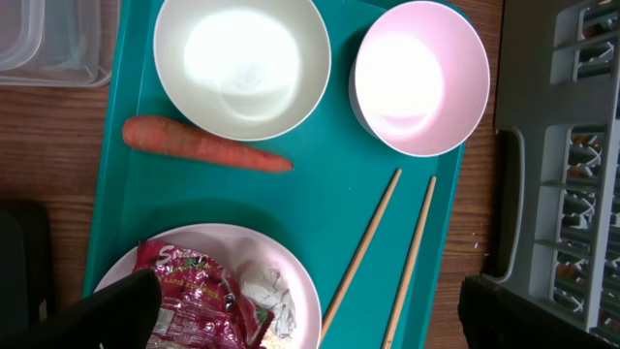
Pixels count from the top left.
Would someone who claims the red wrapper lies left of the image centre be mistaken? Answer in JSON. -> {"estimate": "no"}
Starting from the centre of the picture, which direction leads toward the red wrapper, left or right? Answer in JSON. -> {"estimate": "left"}
